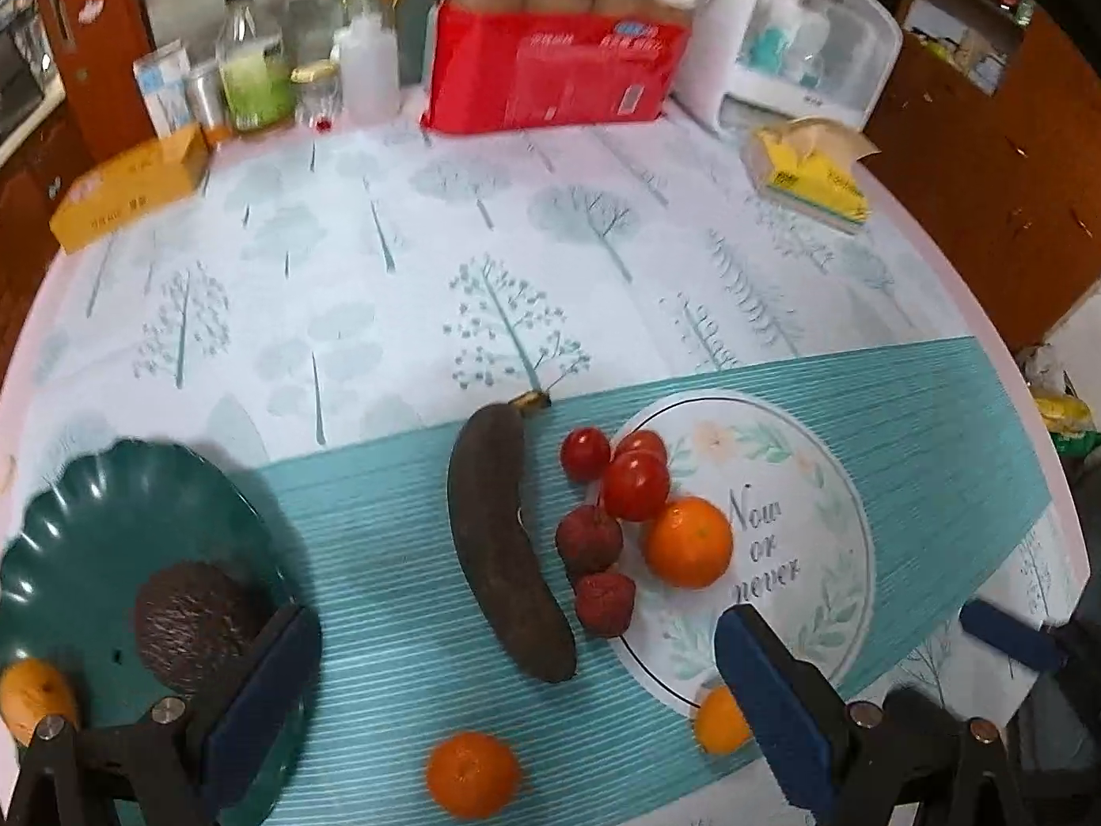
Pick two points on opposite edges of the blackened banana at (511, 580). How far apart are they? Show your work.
True size ≈ 12.8 cm
Edges: (473, 416), (534, 678)
Size in the image = √((534 - 473)² + (678 - 416)²) = 269 px
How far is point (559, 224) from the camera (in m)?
0.346
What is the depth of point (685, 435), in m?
0.276
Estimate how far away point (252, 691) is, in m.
0.077
